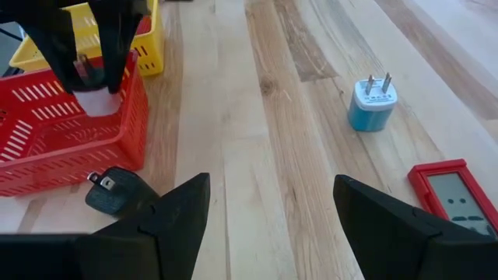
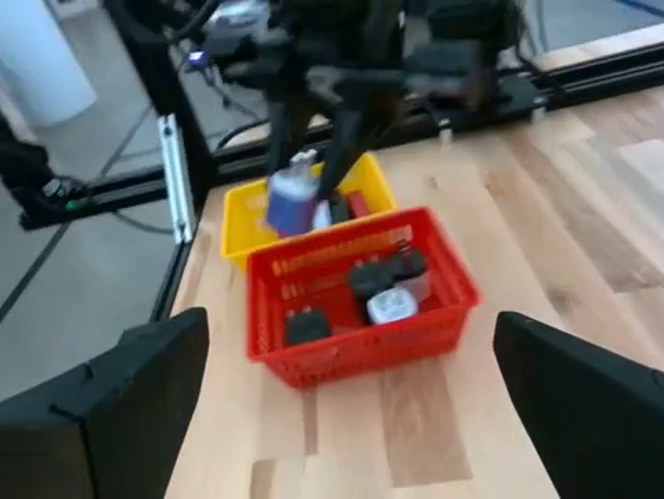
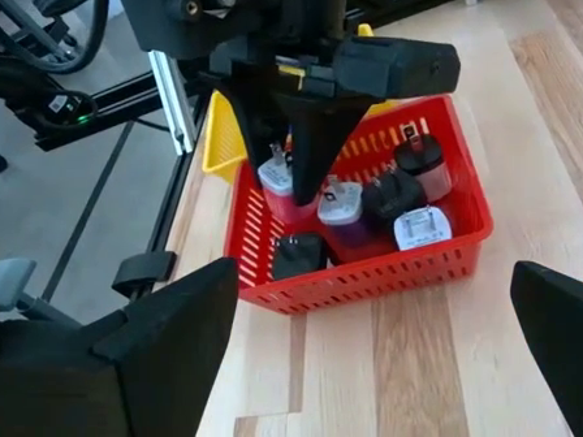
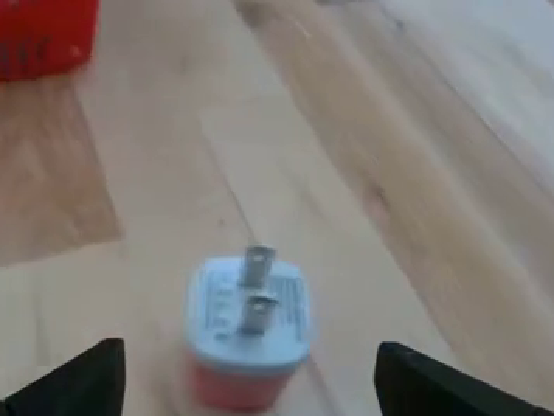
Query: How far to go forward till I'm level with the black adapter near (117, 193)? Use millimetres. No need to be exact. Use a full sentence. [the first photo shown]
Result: The approach-axis offset between the TCP and the black adapter near (117, 193) is 54 mm.
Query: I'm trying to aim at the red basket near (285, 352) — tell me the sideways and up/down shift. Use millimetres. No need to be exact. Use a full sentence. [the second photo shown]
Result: To line the gripper up with the red basket near (285, 352), it should move 28 mm to the left and 105 mm down.
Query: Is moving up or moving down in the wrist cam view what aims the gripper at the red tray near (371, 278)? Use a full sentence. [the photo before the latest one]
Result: Seen from the hand camera, aiming at the red tray near (371, 278) calls for a shift down.
